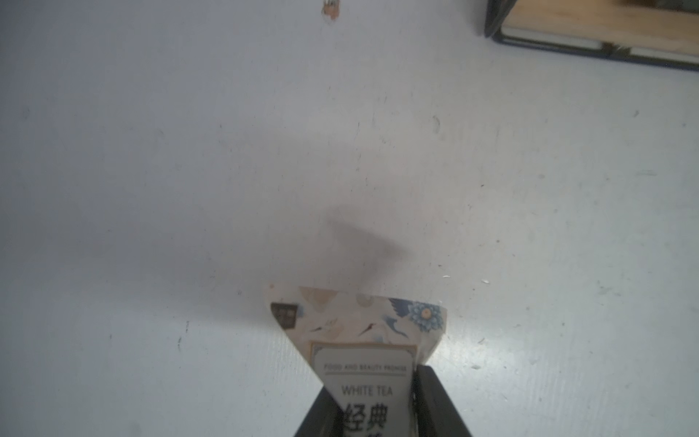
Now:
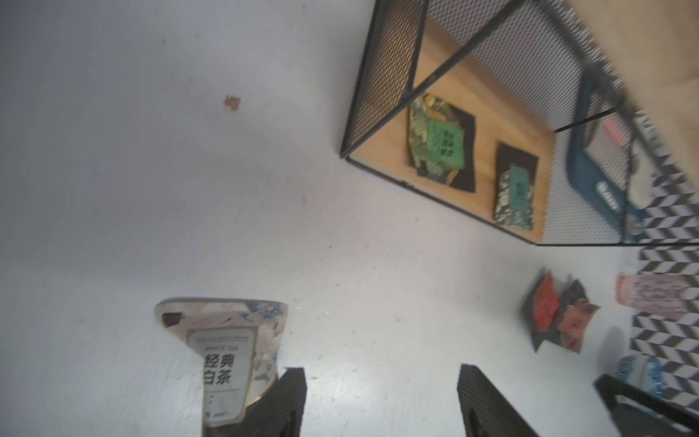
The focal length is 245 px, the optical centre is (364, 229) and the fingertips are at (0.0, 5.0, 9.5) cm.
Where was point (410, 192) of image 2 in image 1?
[621, 64]
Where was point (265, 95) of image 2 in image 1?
out of view
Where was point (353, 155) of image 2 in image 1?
[508, 23]
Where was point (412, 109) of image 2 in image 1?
out of view
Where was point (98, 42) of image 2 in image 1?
out of view
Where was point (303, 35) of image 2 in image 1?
out of view
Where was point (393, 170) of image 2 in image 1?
[590, 25]
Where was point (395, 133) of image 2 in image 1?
out of view
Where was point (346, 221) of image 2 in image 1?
[503, 141]
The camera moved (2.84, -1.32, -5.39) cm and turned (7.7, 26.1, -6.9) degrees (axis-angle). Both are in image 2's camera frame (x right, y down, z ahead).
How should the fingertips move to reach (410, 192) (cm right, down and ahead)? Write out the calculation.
In image 1: (621, 64)
Lens distortion: small
Corrected for the turn = (621, 64) rotated by (-7.7, -26.1, 6.9) degrees = (457, 160)
Shift in x = 457 - 410 = 47 px
Pixels from centre = 457 - 364 = 93 px
Depth = (focal length × move right - pixels from centre × move ahead) / shift = (245 × 2.84 - 93 × (-5.39)) / 47 = (695.8 - (-501.27)) / 47 = 1197.07 / 47 = 25.5 cm
Right of the camera ≈ 4.8 cm
Down from the camera ≈ -3.6 cm
Offset = (right, down, depth) - fingertips = (4.8, -3.6, 25.5) - (0.0, 5.0, 9.5) = (4.8, -8.6, 16.0) cm
If I closed now, would that point be between the fingertips? no
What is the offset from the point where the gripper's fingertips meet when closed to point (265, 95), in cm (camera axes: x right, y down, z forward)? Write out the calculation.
In image 1: out of view, so can't triangulate
Estimated depth ≈ 18.5 cm
Right of the camera ≈ -7.5 cm
Down from the camera ≈ -9.6 cm
Offset = (right, down, depth) - fingertips = (-7.5, -9.6, 18.5) - (0.0, 5.0, 9.5) = (-7.5, -14.6, 9.0) cm
If I closed now, would that point be between the fingertips? no
